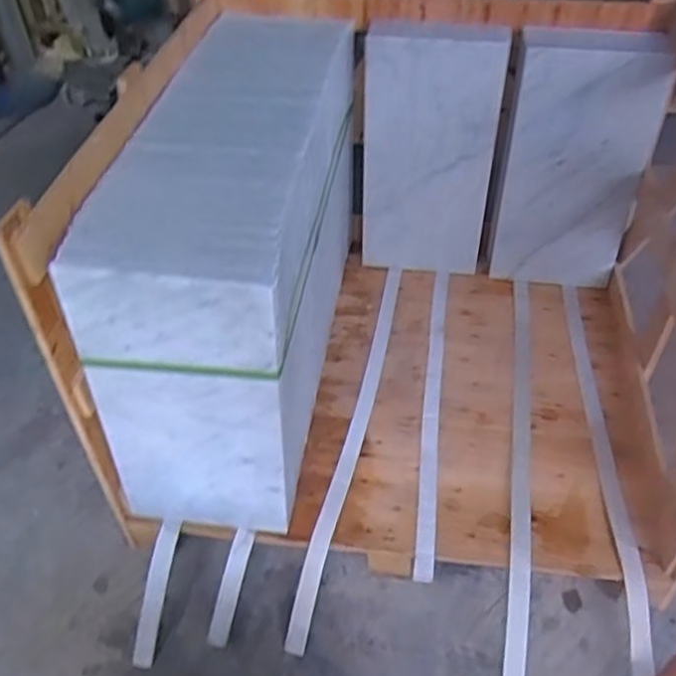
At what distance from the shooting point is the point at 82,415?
3.885 ft

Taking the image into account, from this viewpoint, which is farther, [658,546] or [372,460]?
[372,460]

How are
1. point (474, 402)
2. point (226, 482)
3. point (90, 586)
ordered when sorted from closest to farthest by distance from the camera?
point (226, 482), point (90, 586), point (474, 402)

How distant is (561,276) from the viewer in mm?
1896

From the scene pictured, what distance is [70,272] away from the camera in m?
0.968

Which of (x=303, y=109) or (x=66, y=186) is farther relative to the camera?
(x=303, y=109)

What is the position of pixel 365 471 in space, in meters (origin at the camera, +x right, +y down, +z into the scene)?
(0.057, 0.280, 1.449)

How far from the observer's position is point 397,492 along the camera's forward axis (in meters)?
1.408

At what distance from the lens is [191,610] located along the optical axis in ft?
4.424

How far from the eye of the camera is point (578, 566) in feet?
4.211

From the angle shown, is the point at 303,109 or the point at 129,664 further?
the point at 303,109

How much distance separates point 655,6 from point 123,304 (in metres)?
1.281

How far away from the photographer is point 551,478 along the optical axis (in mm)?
1427

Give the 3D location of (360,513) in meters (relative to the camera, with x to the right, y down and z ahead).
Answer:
(0.044, 0.347, 1.368)

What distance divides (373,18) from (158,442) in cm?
118.2

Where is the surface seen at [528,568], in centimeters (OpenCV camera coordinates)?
(35.8, 43.3, 129.6)

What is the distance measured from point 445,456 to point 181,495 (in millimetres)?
555

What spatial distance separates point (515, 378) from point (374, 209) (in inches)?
24.36

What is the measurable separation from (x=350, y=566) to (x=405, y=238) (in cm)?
92.7

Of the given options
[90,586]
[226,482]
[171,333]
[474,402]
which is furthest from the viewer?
[474,402]

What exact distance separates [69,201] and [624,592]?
1189 millimetres

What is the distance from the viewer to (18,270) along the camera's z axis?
3.189ft

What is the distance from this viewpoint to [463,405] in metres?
1.588
